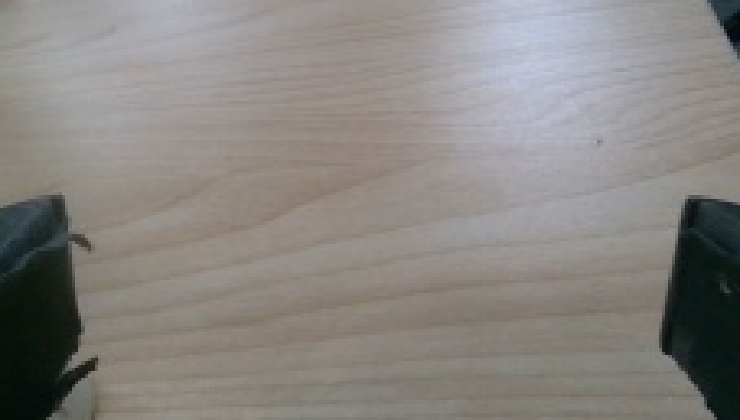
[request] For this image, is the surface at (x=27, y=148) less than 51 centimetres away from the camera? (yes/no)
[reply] yes
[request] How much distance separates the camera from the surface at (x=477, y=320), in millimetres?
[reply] Roughly 153 millimetres.
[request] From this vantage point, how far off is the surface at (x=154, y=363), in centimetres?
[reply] About 15.6 centimetres from the camera.
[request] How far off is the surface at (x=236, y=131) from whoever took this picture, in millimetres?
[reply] Approximately 215 millimetres.
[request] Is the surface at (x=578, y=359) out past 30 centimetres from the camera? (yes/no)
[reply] no
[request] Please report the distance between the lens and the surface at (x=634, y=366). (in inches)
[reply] 5.5 inches, roughly.
